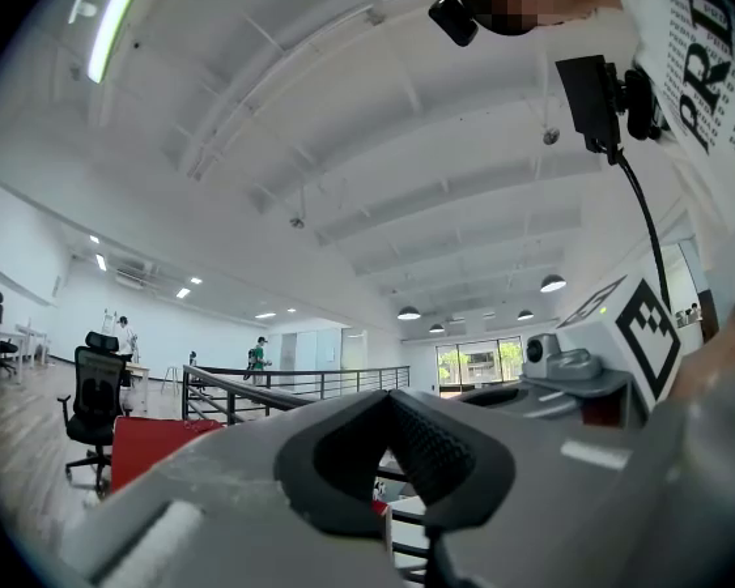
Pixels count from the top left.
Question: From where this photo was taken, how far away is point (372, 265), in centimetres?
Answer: ~493.3 centimetres.

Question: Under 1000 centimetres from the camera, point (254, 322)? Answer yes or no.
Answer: Yes.

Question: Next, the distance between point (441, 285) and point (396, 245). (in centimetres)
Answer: ~187.4 centimetres.

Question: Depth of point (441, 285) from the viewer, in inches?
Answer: ~202.2 inches.

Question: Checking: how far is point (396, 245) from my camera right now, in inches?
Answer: ~164.5 inches.

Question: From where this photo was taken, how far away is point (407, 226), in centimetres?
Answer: ~361.2 centimetres.

